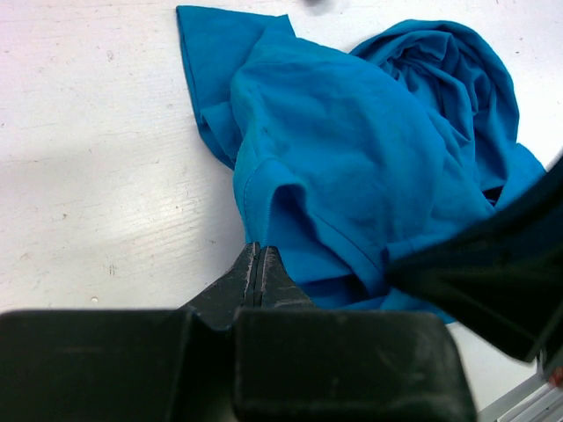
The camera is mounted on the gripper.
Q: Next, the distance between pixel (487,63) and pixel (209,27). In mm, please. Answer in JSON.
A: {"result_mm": 220}
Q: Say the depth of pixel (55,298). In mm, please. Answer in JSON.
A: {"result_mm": 207}
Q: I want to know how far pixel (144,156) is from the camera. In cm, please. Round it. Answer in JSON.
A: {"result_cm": 24}
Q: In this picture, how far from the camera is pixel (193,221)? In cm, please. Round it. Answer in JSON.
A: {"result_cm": 24}
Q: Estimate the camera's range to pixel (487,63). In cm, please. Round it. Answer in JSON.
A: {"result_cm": 27}
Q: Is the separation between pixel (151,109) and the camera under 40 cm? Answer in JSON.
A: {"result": true}
